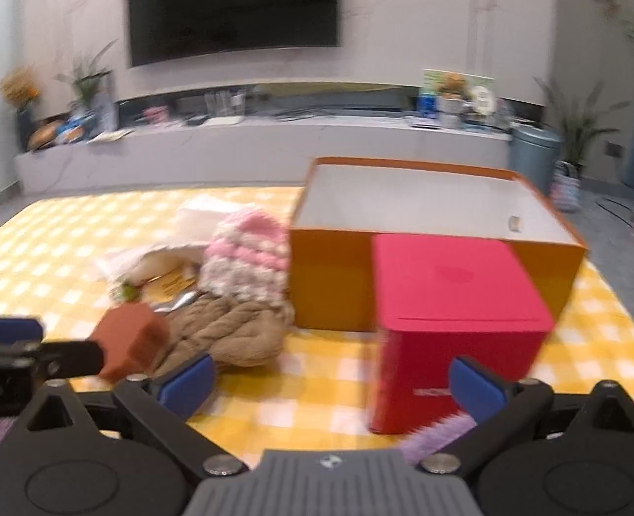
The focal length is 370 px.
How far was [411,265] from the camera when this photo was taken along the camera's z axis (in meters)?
0.260

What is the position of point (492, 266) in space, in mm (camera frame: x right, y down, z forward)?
(131, 6, 255)

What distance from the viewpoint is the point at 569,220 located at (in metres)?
1.468

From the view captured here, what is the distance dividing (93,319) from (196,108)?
1830mm

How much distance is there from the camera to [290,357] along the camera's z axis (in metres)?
0.335

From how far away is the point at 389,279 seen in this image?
246mm

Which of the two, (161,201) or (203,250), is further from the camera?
(161,201)

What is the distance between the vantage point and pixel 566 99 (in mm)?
1594

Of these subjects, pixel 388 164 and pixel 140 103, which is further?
pixel 140 103

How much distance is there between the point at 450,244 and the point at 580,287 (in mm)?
286

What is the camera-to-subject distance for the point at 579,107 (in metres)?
1.594

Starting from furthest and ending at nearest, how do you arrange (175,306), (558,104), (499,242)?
(558,104) > (175,306) > (499,242)

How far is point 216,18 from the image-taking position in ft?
5.088

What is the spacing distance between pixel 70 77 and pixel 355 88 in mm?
1849

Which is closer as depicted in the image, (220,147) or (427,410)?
(427,410)

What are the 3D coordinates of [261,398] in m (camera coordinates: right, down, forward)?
(-0.048, 0.117, 0.295)

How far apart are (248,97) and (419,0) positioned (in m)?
1.044

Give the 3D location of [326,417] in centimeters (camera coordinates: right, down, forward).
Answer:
(0.7, 12.7, 27.8)

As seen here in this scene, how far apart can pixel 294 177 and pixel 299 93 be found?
0.473m

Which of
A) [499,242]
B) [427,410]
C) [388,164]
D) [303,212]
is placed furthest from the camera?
[388,164]

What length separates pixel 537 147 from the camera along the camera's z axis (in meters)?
1.369

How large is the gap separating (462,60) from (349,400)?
1889 mm

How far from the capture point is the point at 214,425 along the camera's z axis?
10.64 inches
